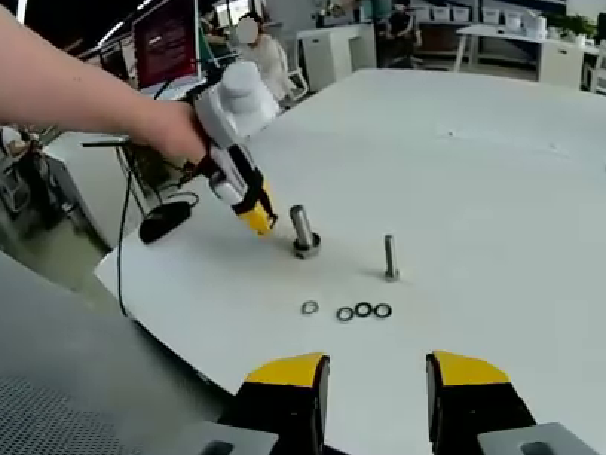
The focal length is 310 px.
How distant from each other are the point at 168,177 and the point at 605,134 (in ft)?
8.875

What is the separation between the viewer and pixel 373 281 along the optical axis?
0.344 metres

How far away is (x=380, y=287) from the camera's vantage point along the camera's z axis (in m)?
0.335

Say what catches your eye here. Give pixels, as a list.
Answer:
- grey mesh chair [48, 427]
- single ring [311, 307]

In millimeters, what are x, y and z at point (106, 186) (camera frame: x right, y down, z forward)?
(-1318, -248, 1751)

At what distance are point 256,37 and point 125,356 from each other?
2.515m

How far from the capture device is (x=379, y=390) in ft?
0.809

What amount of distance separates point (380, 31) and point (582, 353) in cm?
461.7

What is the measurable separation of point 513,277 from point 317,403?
0.309 m

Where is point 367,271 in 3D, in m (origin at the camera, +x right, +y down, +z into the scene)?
(0.075, 0.052, 0.358)

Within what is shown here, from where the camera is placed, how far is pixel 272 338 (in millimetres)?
320

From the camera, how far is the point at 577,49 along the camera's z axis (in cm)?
158.4

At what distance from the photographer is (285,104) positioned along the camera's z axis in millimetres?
2273

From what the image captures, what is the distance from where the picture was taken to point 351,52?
12.095 ft

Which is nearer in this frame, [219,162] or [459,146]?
[219,162]

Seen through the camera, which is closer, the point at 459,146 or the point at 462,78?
the point at 459,146

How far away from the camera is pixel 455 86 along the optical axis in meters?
0.808
